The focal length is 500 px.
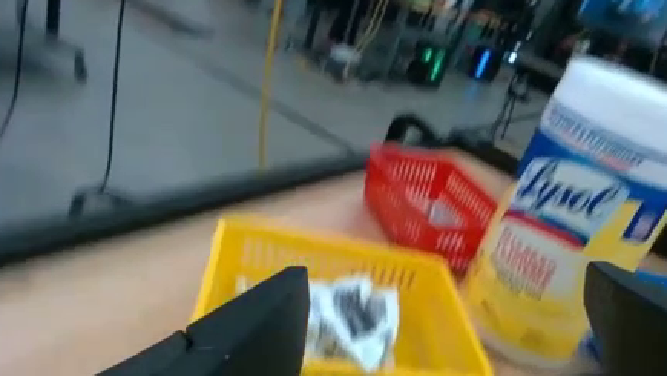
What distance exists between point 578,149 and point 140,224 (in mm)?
299

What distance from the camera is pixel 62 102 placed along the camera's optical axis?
2336 mm

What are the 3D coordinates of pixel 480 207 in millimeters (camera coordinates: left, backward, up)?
(-150, -491, -20)

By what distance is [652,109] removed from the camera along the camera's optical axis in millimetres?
267

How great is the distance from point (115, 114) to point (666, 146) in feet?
7.745

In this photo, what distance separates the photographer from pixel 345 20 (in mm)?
3950

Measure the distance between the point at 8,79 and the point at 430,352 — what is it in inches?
103.09

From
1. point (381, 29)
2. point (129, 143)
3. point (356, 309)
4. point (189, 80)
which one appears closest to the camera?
point (356, 309)

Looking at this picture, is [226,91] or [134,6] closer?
[226,91]

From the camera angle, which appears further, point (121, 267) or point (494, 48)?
point (494, 48)

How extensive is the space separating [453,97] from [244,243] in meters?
4.207

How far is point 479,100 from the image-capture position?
14.281 feet

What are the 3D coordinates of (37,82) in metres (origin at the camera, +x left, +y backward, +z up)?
(1.332, -2.439, 0.481)

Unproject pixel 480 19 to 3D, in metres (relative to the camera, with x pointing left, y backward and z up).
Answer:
(-1.192, -3.906, 1.366)

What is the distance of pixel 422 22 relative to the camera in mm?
3931

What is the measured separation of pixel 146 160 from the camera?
2.024 metres

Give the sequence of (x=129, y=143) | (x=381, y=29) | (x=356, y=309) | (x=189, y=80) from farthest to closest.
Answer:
1. (x=381, y=29)
2. (x=189, y=80)
3. (x=129, y=143)
4. (x=356, y=309)

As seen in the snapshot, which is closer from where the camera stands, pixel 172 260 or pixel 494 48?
pixel 172 260

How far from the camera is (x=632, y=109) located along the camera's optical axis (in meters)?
0.272

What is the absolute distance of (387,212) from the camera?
46.3 cm

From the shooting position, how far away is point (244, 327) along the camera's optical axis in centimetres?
7.7

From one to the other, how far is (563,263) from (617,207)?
0.051m

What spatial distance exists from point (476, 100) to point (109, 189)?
3.439 m
